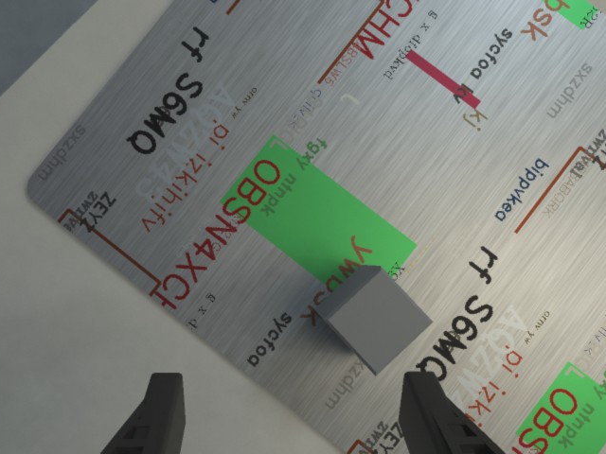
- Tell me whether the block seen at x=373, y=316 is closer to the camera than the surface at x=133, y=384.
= yes
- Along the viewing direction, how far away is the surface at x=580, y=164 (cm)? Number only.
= 26.6
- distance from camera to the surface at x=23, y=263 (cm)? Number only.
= 24.7
